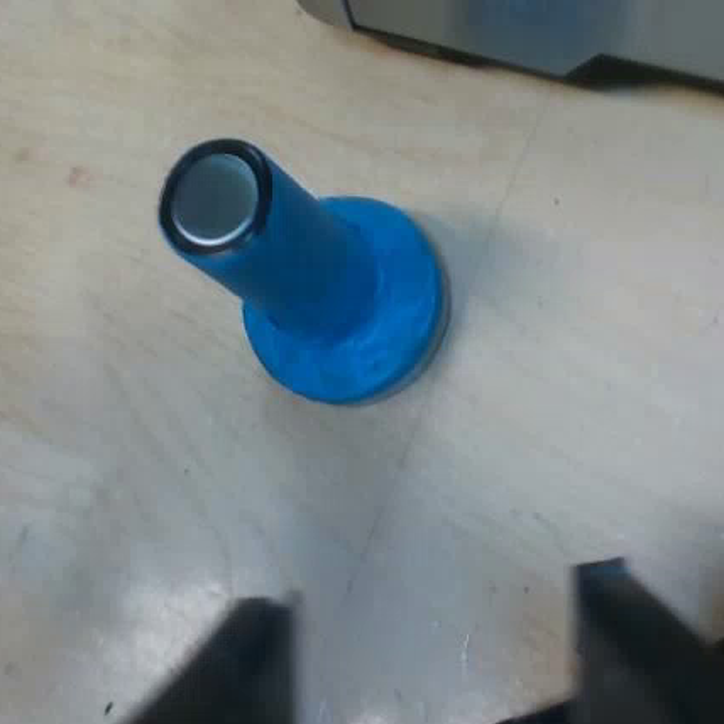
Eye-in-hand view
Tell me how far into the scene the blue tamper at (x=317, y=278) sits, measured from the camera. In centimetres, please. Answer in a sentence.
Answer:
The estimated depth of the blue tamper at (x=317, y=278) from the camera is 20.9 cm.
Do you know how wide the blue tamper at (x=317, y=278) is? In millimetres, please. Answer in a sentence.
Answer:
Measured across, the blue tamper at (x=317, y=278) comes to 42 mm.
